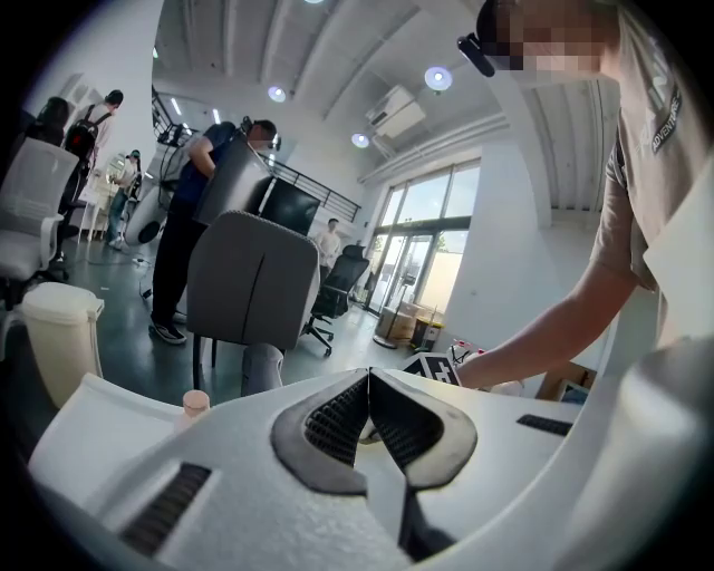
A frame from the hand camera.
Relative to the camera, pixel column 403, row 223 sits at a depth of 4.4 m.
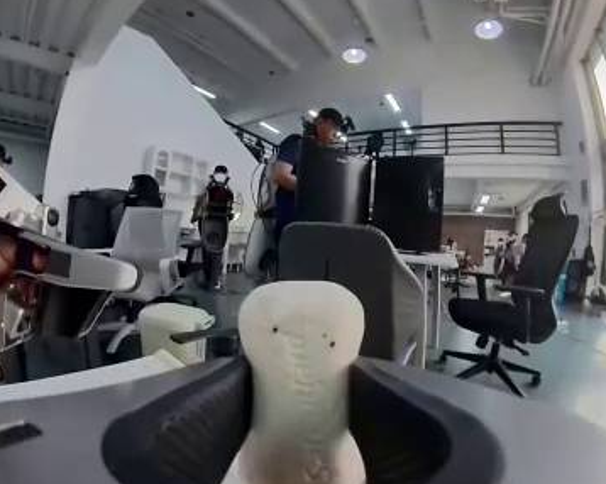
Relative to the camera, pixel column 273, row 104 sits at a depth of 7.3 m.
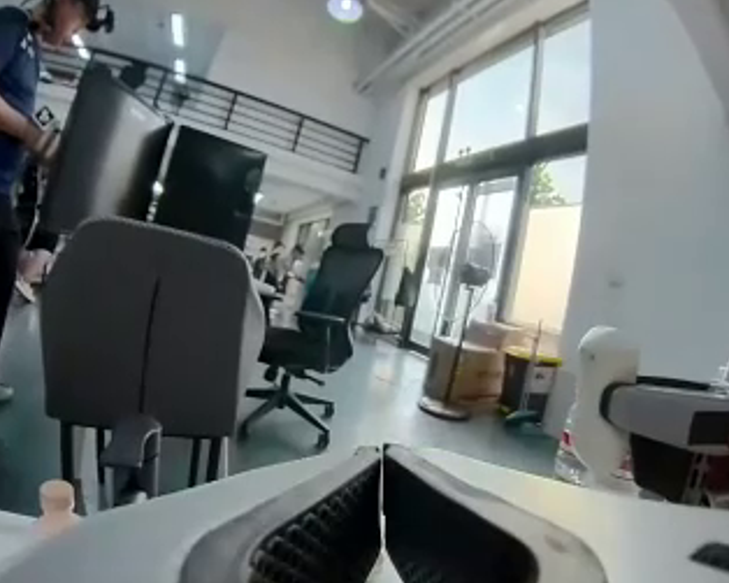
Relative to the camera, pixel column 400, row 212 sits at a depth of 5.3 m.
